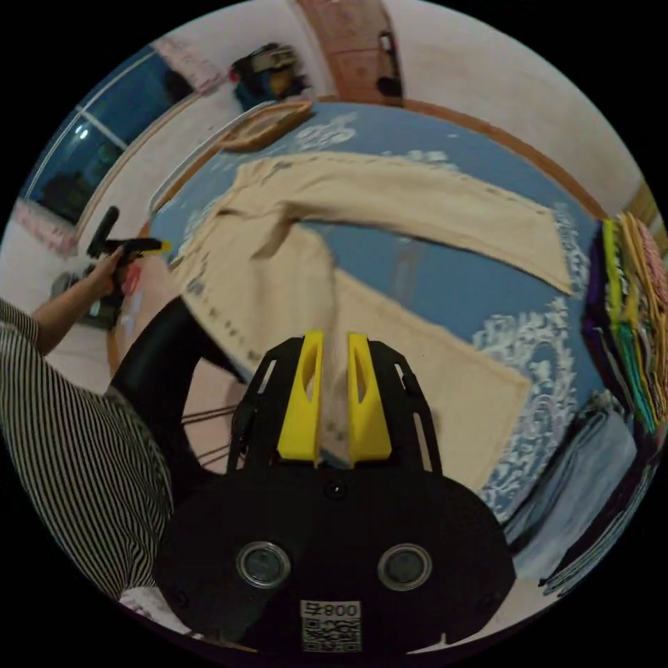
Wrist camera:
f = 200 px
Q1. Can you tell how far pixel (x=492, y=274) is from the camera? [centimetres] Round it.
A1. 27 centimetres.

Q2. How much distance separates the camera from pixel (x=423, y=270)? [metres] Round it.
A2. 0.30 metres.

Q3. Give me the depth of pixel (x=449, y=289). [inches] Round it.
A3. 11 inches.

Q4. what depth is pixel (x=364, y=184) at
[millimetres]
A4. 362 millimetres.

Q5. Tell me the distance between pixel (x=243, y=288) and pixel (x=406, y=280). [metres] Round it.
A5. 0.30 metres.

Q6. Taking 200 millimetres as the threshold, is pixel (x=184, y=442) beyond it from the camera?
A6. Yep.

